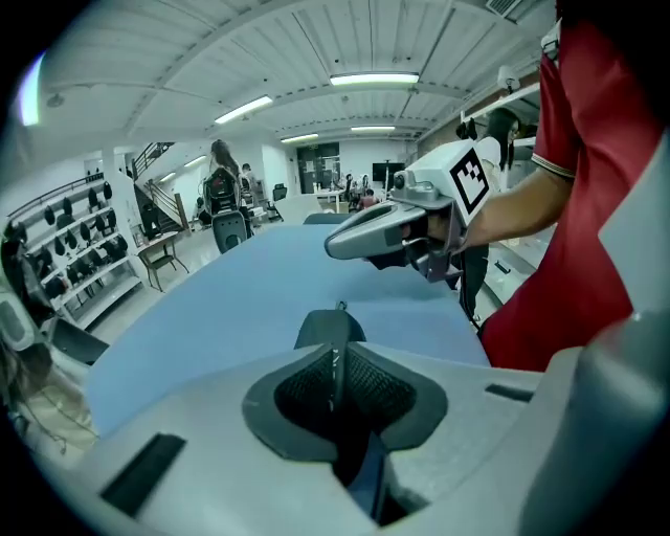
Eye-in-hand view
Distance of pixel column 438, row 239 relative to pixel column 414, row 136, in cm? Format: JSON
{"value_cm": 685.2}
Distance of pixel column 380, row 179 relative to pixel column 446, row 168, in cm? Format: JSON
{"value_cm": 606.2}
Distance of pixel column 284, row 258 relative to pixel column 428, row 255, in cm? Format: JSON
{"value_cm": 34.7}
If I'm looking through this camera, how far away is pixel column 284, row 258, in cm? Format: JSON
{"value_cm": 41.2}
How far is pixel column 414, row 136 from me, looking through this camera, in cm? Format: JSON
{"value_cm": 446.9}
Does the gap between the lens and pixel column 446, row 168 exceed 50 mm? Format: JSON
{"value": true}
